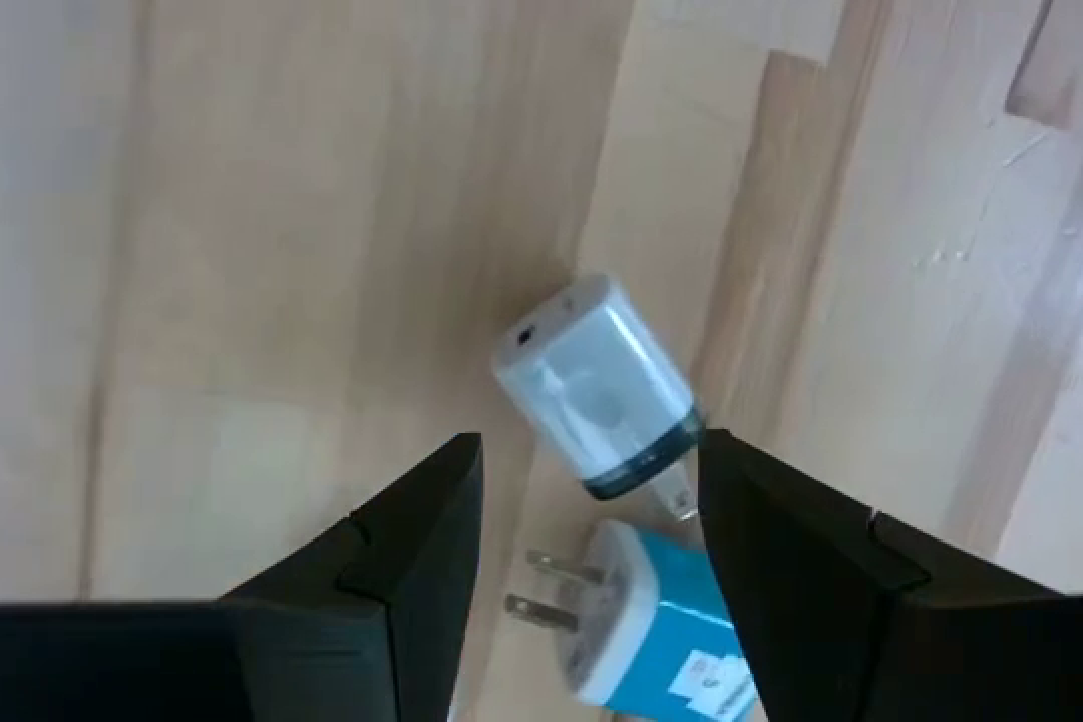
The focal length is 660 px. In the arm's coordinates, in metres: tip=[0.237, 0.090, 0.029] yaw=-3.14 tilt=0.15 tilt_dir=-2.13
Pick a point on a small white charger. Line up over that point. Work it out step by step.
Small white charger: at (592, 410)
Where the gripper would land: (591, 432)
Gap right in the image ≈ 0.000 m
Gap up in the image ≈ 0.004 m
Image right, in the arm's axes = (cos(yaw), sin(yaw)) = (cos(-3.14), sin(-3.14)) = (-1.000, -0.002)
Image up, in the arm's axes = (-sin(yaw), cos(yaw)) = (0.002, -1.000)
Move = gap right × image right + gap up × image up = 0.000 × (-1.000, -0.002) + 0.004 × (0.002, -1.000) = (0.000, -0.004) m
Target = tip + move = (0.237, 0.090) + (0.000, -0.004) = (0.237, 0.086) m
Distance to move = √(0.000² + (-0.004)²) = 0.004 m
Lined up already (within 0.02 m)? 0.004 < 0.02, so yes
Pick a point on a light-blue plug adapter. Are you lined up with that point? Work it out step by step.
Light-blue plug adapter: at (662, 612)
Where the gripper would land: (591, 432)
Gap right in the image ≈ 0.014 m
Gap up in the image ≈ -0.037 m
Image right, in the arm's axes = (cos(yaw), sin(yaw)) = (cos(-3.14), sin(-3.14)) = (-1.000, -0.002)
Image up, in the arm's axes = (-sin(yaw), cos(yaw)) = (0.002, -1.000)
Move = gap right × image right + gap up × image up = 0.014 × (-1.000, -0.002) + (-0.037) × (0.002, -1.000) = (-0.014, 0.037) m
Target = tip + move = (0.237, 0.090) + (-0.014, 0.037) = (0.223, 0.127) m
Distance to move = √((-0.014)² + 0.037²) = 0.040 m
Lined up (within 0.02 m)? 0.040 ≥ 0.02, so no
